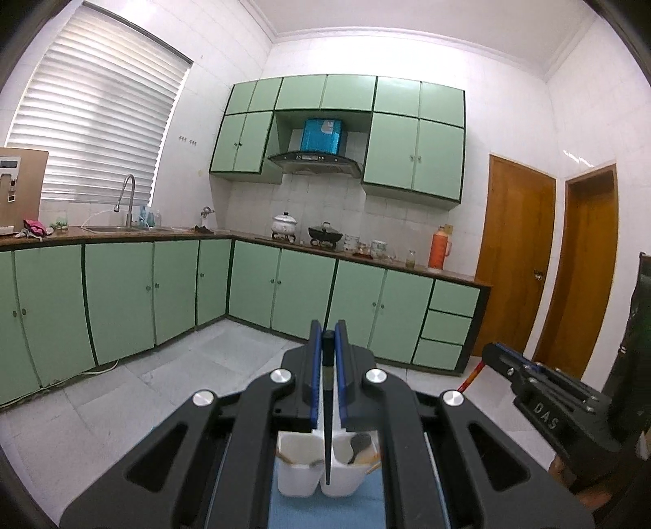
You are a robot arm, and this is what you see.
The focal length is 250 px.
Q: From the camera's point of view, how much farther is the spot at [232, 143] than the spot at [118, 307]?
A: Around 1.11m deeper.
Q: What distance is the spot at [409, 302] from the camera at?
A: That's 1.76m.
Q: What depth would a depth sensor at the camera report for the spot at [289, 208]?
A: The depth is 2.52m.
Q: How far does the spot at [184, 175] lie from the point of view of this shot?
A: Estimated at 1.95m.
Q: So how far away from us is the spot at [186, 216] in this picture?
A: I'd estimate 2.10m.
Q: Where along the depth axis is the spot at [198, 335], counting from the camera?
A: 1.75m.
